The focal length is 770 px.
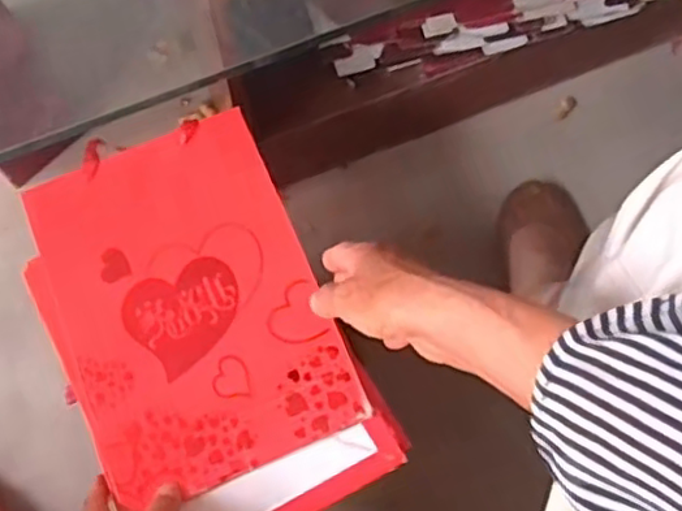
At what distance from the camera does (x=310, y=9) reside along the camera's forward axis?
0.498m

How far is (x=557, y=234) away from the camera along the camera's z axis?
2.830ft

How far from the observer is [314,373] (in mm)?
566

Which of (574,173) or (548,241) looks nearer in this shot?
(548,241)

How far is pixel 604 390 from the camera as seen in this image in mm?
356

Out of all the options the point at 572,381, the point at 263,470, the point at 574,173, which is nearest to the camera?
the point at 572,381

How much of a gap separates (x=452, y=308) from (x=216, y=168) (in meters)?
0.262

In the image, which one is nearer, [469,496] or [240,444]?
[240,444]

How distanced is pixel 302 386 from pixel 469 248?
0.338 meters

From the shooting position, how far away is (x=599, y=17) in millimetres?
841

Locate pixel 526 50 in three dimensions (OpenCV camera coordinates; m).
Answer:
(0.203, -0.228, 0.858)

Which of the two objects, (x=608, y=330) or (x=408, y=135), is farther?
(x=408, y=135)

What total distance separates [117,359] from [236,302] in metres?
0.096

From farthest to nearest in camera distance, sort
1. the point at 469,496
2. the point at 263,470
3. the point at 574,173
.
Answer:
the point at 574,173
the point at 469,496
the point at 263,470

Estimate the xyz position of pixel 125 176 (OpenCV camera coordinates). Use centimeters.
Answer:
(-17.1, -6.3, 58.9)

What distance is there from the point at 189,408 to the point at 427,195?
1.303 ft

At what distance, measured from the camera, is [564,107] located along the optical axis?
96.0cm

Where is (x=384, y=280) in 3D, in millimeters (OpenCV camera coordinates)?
(23, 13, 440)

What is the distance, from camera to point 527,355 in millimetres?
381

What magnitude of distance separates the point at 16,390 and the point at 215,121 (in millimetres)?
421

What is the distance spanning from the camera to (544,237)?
858 millimetres

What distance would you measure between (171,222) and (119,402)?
139mm

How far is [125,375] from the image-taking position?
0.553m
